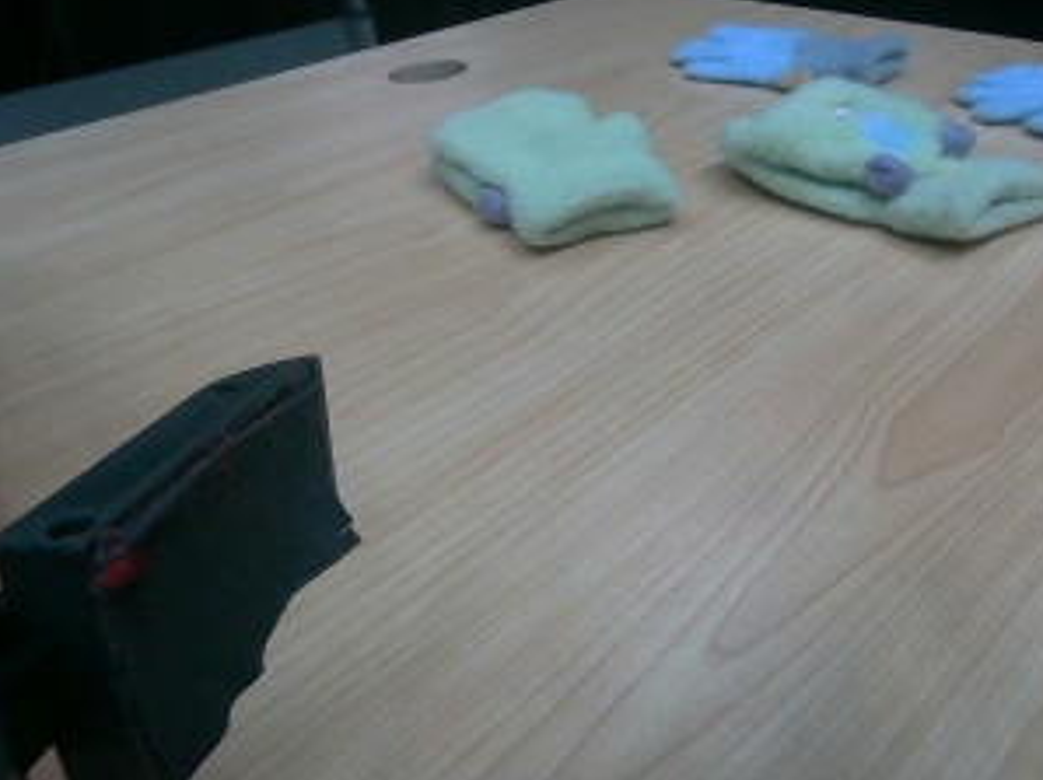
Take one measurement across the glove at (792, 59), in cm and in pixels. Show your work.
Actual span ~ 12.7 cm
Endpoints: (677, 51), (900, 67)
Apparent span = sqrt((900 - 677)**2 + (67 - 51)**2) = 224 px
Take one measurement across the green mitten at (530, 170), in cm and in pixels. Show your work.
Actual span ~ 7.9 cm
Endpoints: (453, 187), (648, 145)
Apparent span = sqrt((648 - 453)**2 + (187 - 145)**2) = 199 px
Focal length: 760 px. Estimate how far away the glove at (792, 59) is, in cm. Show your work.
Distance from the camera = focal length * actual span / apparent span = 760 * 12.7 / 224 = 43.1 cm
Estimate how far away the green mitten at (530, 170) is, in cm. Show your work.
Distance from the camera = focal length * actual span / apparent span = 760 * 7.9 / 199 = 30.2 cm
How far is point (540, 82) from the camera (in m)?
0.442
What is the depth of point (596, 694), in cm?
13.7
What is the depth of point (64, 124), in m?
1.388
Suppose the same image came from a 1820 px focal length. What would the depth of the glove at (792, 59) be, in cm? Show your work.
Distance from the camera = focal length * actual span / apparent span = 1820 * 12.7 / 224 = 103.2 cm
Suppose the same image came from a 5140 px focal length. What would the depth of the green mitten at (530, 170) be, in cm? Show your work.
Distance from the camera = focal length * actual span / apparent span = 5140 * 7.9 / 199 = 204.1 cm
